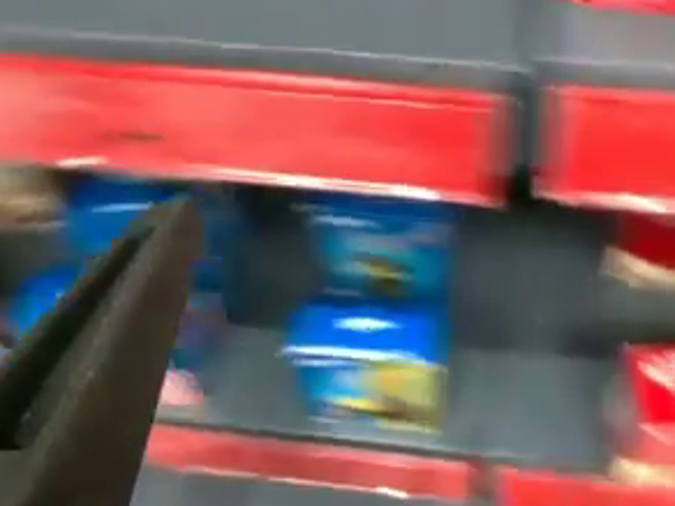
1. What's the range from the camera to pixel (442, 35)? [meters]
It's roughly 0.26 m from the lens.
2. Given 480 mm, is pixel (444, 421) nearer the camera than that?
no
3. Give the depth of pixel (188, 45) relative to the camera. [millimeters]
It's roughly 268 mm from the lens.
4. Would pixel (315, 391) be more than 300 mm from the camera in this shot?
yes
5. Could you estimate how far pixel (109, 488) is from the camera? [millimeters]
Estimated at 94 mm.
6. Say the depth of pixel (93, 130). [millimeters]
Roughly 282 mm from the viewpoint.
